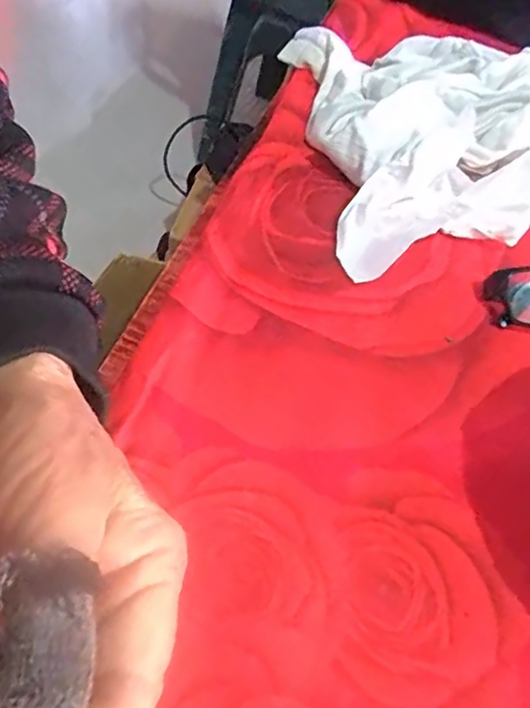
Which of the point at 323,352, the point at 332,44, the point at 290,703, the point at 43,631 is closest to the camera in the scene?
the point at 43,631

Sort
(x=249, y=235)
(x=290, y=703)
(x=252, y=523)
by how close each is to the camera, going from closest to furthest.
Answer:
(x=290, y=703) < (x=252, y=523) < (x=249, y=235)

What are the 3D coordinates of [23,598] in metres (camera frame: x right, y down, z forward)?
(-0.061, 0.061, 0.157)

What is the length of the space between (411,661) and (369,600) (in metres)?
0.03

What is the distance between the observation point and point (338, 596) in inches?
10.08

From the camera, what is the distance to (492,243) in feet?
1.27

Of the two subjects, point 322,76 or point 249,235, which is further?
point 322,76

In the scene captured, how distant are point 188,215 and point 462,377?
22.00 inches

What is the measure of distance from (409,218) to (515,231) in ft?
0.21

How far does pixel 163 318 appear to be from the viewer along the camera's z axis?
1.076 feet

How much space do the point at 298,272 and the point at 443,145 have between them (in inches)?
5.26

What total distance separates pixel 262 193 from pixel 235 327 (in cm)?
11.3

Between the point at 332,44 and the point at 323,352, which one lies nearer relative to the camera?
the point at 323,352

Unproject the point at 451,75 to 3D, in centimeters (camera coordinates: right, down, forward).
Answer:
(13.4, -20.1, 43.8)

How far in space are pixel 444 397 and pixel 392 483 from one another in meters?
0.06

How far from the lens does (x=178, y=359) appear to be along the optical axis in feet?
1.03

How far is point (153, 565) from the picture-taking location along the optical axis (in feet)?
0.61

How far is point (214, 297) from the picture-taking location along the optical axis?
13.39 inches

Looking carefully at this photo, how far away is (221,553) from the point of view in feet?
0.84

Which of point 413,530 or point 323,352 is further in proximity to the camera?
point 323,352

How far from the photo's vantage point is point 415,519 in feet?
0.92

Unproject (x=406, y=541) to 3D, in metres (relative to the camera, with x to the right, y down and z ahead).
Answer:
(0.062, 0.081, 0.274)

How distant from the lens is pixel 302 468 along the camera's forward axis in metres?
0.29
